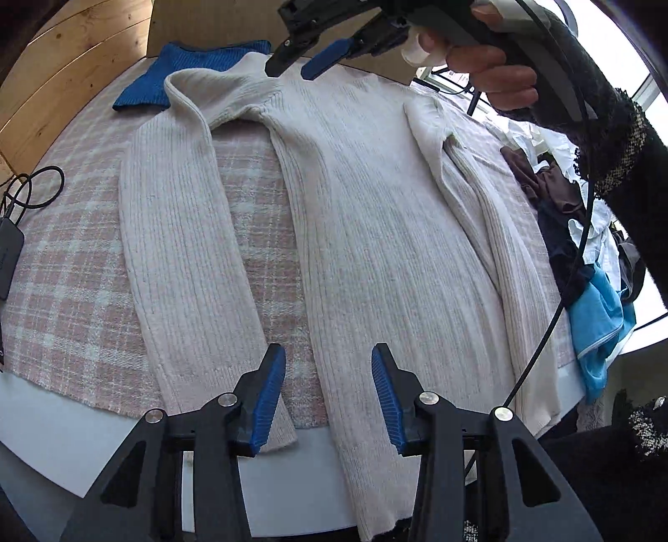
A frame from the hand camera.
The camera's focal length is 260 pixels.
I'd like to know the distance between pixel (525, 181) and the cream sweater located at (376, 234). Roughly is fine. about 40 cm
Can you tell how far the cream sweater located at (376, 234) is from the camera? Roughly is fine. about 21 cm
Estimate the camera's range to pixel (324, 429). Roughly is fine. about 14 cm
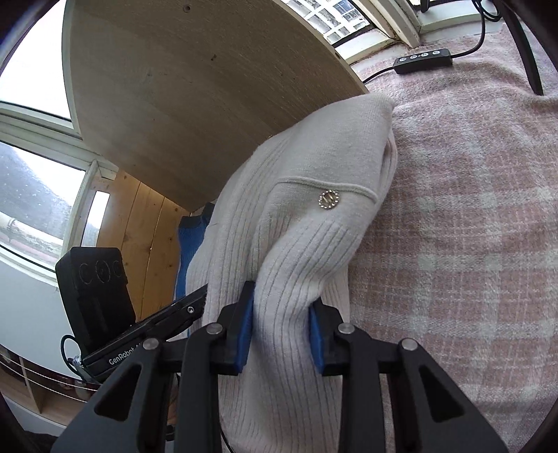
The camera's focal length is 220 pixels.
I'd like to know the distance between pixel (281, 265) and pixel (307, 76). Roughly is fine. about 15 cm
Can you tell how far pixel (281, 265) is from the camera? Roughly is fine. about 10 cm
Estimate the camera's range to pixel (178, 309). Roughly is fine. about 13 cm
